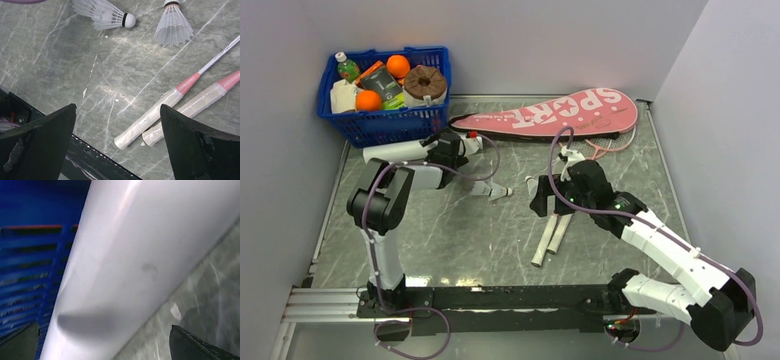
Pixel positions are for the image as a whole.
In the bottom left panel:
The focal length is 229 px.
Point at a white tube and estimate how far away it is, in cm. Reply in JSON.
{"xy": [125, 248], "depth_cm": 10.0}
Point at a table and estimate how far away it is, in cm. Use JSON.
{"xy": [230, 277], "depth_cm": 12.1}
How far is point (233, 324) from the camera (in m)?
0.124
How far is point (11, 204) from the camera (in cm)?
11.2
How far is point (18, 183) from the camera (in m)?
0.113
